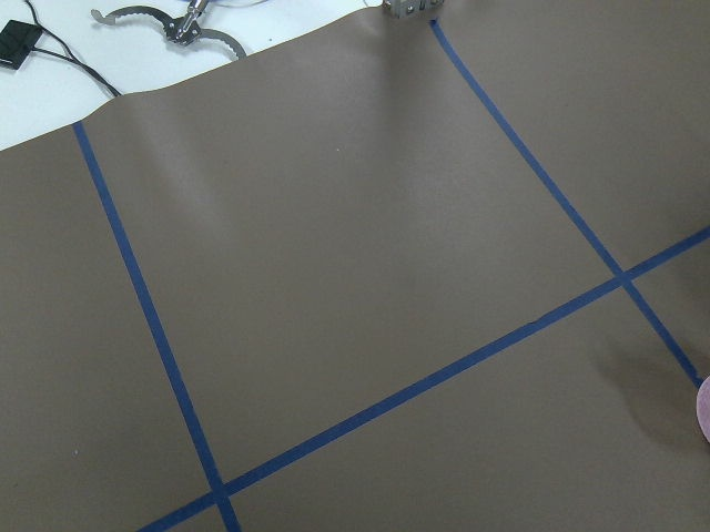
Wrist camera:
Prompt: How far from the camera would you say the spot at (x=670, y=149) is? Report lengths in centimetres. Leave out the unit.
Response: 53.4

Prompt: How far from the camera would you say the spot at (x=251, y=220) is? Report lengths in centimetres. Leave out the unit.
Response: 50.0

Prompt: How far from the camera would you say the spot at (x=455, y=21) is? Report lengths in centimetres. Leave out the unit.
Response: 59.2

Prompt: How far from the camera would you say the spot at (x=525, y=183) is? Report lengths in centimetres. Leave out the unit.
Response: 51.7

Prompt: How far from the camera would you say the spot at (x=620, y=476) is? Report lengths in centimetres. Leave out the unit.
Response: 42.1

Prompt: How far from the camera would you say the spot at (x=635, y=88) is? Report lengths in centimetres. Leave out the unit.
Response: 56.1

